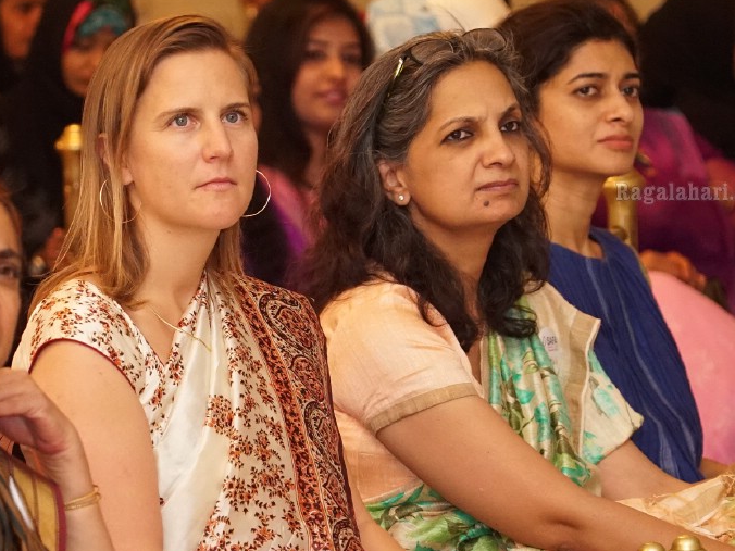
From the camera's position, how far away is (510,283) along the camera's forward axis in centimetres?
583

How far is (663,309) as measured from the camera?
8030mm

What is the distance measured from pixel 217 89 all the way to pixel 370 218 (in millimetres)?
1023

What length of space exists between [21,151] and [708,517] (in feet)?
14.2

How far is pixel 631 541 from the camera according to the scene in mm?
5171

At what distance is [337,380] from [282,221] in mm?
3206

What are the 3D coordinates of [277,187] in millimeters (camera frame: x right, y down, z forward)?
(-242, -238, 8744)

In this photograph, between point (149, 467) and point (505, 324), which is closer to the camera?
point (149, 467)

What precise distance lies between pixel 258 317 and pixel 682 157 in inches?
182

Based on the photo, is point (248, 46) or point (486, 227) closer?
point (486, 227)

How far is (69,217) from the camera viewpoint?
8.23m

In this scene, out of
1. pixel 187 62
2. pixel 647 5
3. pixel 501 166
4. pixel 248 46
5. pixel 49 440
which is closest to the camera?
pixel 49 440

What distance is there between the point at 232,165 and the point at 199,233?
0.44 ft

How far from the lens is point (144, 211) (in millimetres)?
4649

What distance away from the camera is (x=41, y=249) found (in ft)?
28.7

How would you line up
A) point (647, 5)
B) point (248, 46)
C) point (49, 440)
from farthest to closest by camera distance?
point (647, 5), point (248, 46), point (49, 440)

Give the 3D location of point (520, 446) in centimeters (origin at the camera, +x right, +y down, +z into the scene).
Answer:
(24, 27, 516)

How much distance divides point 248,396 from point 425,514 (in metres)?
0.85

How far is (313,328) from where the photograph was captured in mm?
5034

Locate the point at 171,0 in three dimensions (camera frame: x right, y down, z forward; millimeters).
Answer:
(-782, -1096, 12896)

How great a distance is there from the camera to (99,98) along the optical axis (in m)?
4.67

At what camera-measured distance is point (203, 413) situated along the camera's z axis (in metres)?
4.53
